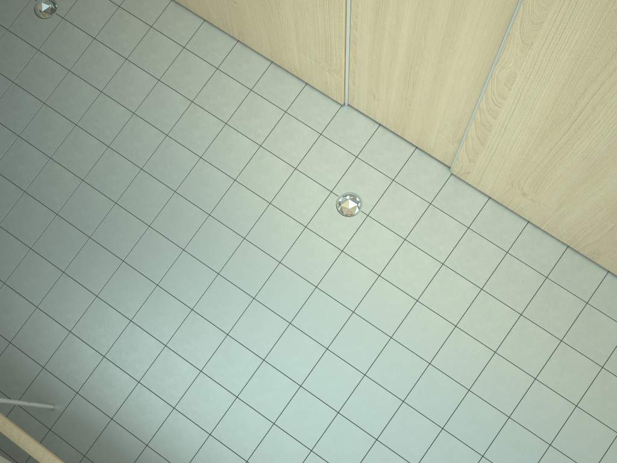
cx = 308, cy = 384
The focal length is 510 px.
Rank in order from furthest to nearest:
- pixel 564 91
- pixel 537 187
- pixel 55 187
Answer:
pixel 55 187 → pixel 537 187 → pixel 564 91

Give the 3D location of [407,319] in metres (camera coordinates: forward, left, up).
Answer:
(3.61, -0.69, 0.46)

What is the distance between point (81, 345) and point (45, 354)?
27 centimetres

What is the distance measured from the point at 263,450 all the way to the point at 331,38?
2702mm

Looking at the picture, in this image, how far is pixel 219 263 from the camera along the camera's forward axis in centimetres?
373

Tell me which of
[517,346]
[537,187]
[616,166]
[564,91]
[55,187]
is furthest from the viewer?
[55,187]

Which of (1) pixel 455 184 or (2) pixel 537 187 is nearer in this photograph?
(2) pixel 537 187

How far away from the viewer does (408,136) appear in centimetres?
369

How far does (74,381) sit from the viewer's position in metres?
3.70

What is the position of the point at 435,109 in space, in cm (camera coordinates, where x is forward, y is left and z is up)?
(326, -81, 175)

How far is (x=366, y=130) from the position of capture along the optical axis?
3.78m

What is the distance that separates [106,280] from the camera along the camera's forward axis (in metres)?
3.77

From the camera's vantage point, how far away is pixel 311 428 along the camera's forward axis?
3.56m

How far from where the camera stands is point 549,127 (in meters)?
2.78

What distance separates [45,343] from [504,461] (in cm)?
336

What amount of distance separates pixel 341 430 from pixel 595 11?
2.53 meters

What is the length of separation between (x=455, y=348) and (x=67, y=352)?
109 inches

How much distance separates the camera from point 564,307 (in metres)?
3.55

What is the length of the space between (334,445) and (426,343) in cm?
96

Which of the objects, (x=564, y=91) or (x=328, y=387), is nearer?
(x=564, y=91)

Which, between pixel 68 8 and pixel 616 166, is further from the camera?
pixel 68 8

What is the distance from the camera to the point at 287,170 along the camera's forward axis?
3781mm

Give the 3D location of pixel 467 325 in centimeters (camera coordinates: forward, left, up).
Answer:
(358, -111, 41)
